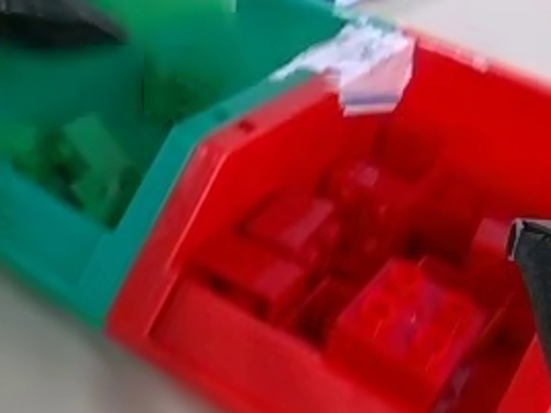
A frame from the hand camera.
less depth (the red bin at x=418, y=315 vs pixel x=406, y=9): the red bin at x=418, y=315
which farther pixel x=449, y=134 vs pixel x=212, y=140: pixel x=449, y=134
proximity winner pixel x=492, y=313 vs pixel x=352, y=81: pixel x=492, y=313
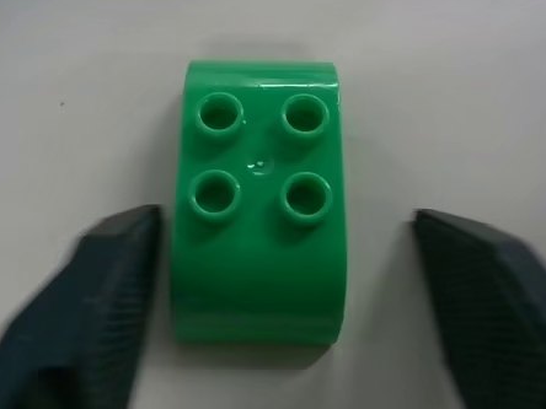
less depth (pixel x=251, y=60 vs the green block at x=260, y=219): the green block at x=260, y=219
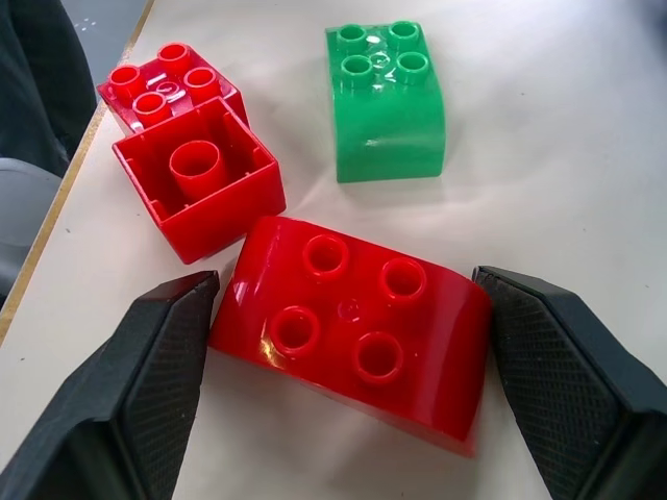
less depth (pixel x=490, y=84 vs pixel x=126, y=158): pixel x=126, y=158
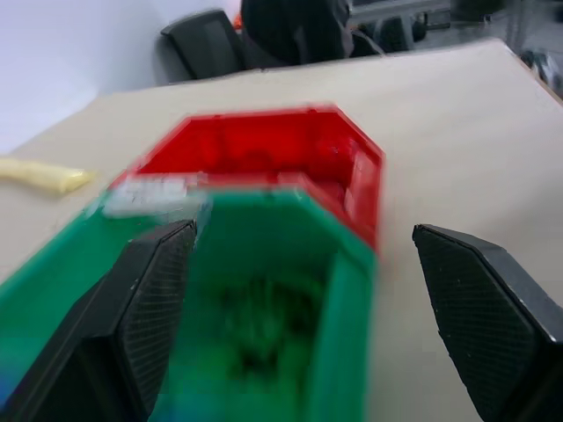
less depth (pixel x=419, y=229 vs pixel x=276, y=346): pixel x=419, y=229
